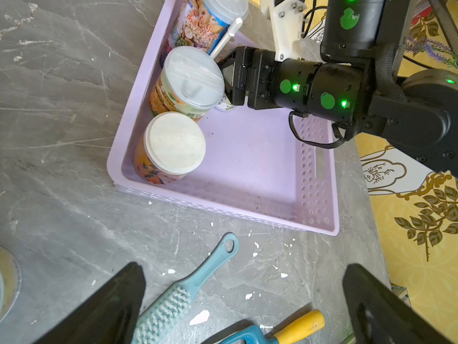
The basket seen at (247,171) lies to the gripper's right.
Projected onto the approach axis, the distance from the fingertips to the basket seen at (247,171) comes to 10 inches.
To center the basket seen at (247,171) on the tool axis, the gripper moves 1 inch to the right and 4 inches down.
